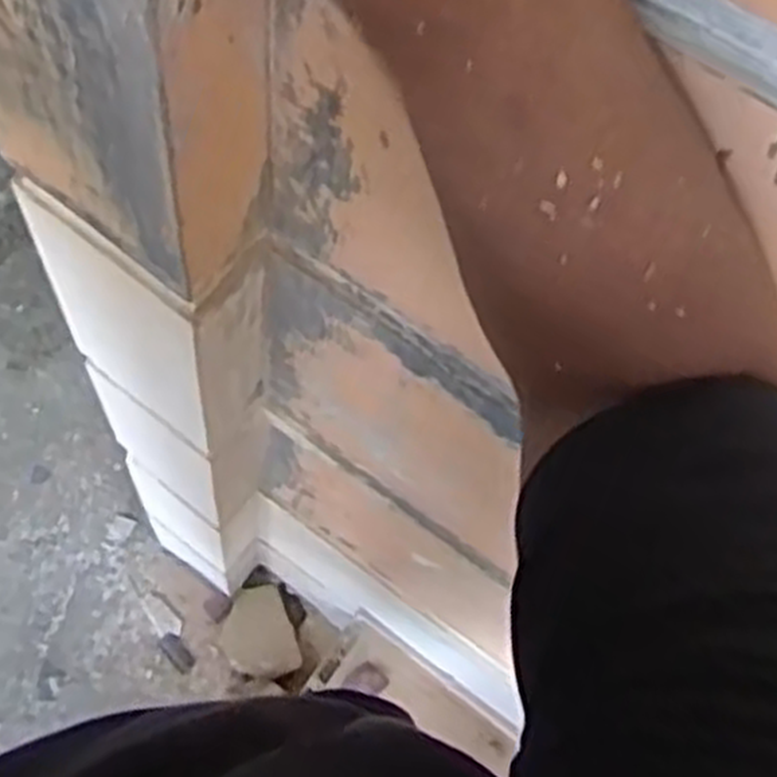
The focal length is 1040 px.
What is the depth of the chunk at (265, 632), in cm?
185.0
